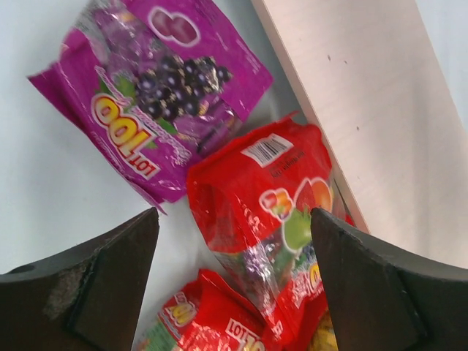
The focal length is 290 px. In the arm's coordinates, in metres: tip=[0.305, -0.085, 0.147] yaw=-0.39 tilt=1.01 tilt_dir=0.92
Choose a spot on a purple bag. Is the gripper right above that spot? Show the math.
Purple bag: pixel (156, 78)
Where the gripper would land: (191, 207)
Error right in the image ≈ -0.032 m
Error up in the image ≈ 0.098 m
Image right, in the arm's axes = (cos(yaw), sin(yaw)) = (cos(-0.39), sin(-0.39)) = (0.925, -0.380)
Image up, in the arm's axes = (-sin(yaw), cos(yaw)) = (0.380, 0.925)
Move = error right × image right + error up × image up = -0.032 × (0.925, -0.380) + 0.098 × (0.380, 0.925) = (0.008, 0.103) m
New position = tip + move = (0.305, -0.085) + (0.008, 0.103) = (0.313, 0.018) m
Length of the move = √(0.008² + 0.103²) = 0.103 m
Lined up (within 0.02 m)? 0.103 ≥ 0.02, so no
